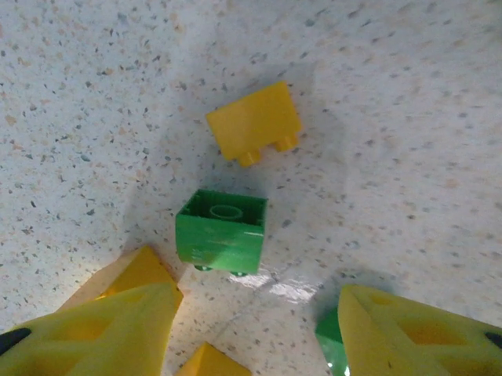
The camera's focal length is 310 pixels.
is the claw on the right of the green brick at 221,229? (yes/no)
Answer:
Yes.
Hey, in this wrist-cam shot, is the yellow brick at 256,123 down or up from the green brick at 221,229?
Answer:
up
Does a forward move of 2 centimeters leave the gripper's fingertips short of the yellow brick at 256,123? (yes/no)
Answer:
Yes.
